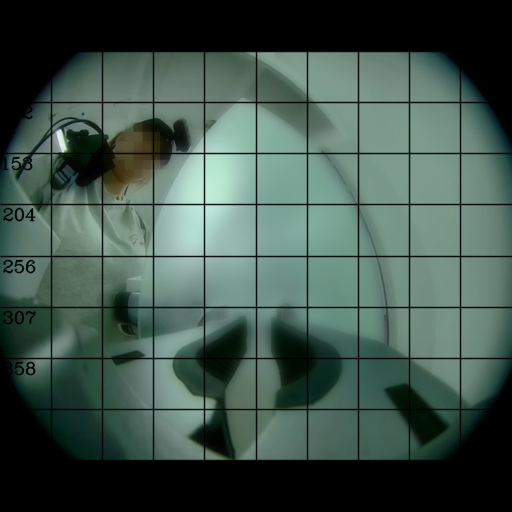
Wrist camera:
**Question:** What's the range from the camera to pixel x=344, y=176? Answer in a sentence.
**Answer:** Relative to the camera, pixel x=344, y=176 sits at a depth of 25.2 inches.

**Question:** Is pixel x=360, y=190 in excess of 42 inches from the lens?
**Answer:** nope

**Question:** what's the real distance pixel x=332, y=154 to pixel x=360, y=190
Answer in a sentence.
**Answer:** The vector from pixel x=332, y=154 to pixel x=360, y=190 has a length of 18.1 inches.

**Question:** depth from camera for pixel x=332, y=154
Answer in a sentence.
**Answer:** The camera's distance to pixel x=332, y=154 comes out to 28.0 inches.

